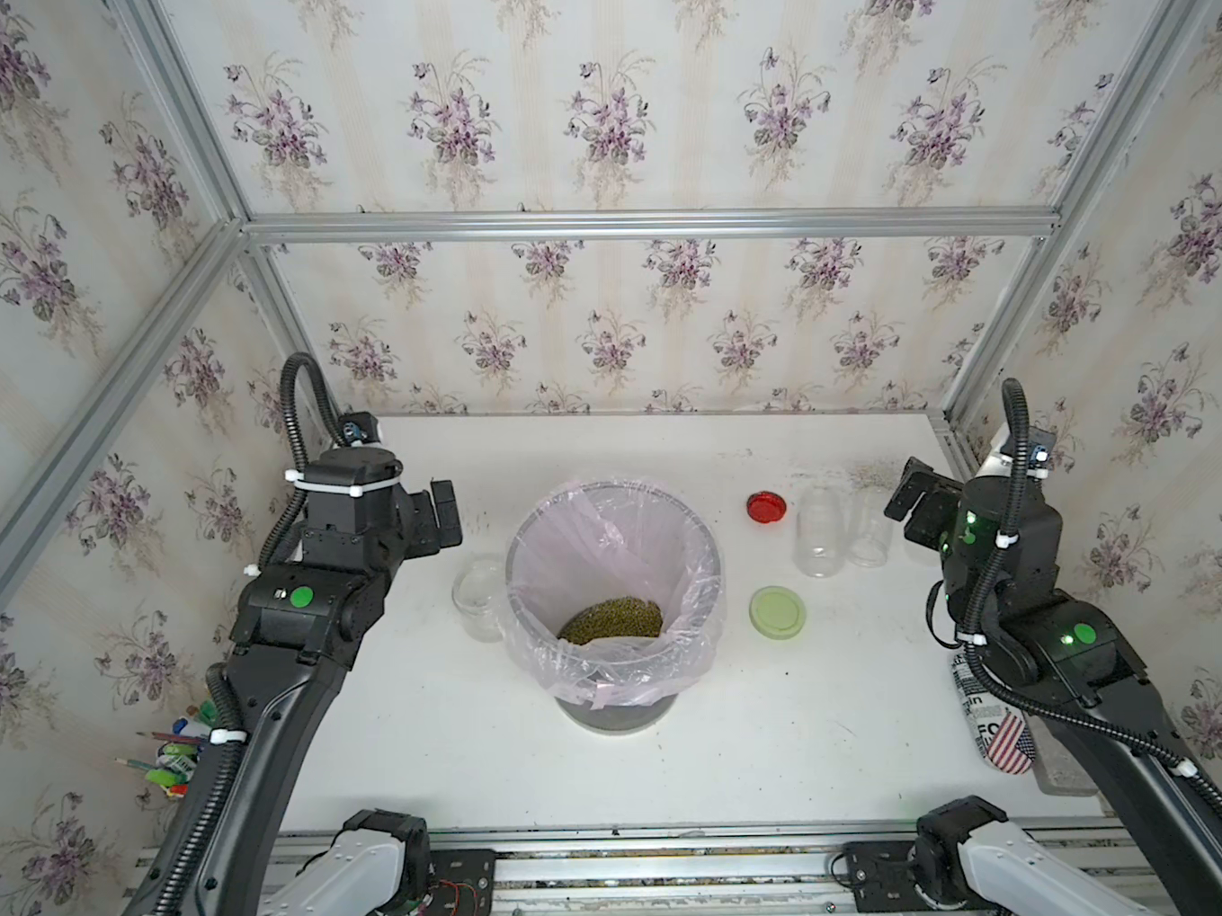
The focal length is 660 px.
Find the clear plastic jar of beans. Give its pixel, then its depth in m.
(823, 507), 1.075 m
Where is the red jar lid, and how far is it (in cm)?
(762, 508), 109.4 cm
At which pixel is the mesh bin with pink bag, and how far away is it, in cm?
(612, 598), 95.4 cm
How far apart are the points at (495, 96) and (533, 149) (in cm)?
8.1
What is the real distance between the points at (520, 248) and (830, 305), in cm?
52.4
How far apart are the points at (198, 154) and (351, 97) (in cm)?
21.3
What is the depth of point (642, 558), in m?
0.86
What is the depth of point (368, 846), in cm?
61.3
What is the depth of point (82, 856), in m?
0.69
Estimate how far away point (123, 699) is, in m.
0.76
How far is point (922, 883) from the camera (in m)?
0.73
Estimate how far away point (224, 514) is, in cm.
95.0
